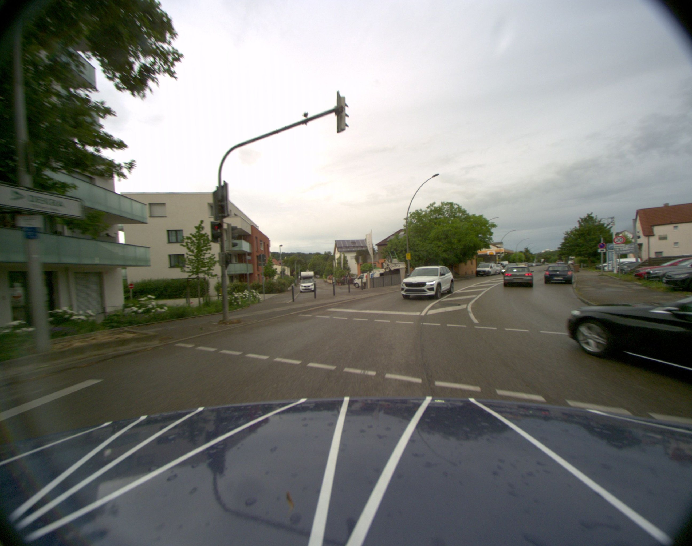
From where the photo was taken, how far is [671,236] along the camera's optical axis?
137 feet

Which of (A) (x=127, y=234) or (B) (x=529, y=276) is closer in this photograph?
(B) (x=529, y=276)

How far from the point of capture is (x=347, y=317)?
866 cm

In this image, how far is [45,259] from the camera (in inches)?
397

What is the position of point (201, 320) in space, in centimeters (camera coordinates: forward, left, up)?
(889, 534, -163)

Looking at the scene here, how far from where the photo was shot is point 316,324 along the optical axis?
25.4 feet

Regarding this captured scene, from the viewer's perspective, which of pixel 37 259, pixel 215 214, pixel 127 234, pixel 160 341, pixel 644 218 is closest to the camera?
pixel 160 341

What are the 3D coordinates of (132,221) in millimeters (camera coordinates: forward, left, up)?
(15061, 13346, 3366)

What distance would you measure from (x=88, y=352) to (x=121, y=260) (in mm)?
12646

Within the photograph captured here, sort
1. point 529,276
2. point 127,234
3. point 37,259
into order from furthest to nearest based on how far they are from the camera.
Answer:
point 127,234 → point 529,276 → point 37,259

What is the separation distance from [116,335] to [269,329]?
446 centimetres

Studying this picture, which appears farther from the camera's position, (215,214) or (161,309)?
(161,309)

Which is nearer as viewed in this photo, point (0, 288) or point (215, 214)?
point (215, 214)

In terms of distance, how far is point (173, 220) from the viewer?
1105 inches

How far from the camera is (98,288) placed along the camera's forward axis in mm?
14885

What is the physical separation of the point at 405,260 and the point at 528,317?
20142mm

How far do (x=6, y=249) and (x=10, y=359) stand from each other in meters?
8.65

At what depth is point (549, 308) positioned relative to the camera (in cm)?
959

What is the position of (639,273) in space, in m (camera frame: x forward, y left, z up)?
(15.87, -19.08, 0.12)

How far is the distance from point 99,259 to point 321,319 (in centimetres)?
1281

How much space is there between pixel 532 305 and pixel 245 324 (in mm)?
11169

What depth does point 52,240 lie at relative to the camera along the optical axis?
10380 mm

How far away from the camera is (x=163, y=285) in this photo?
25.4 meters
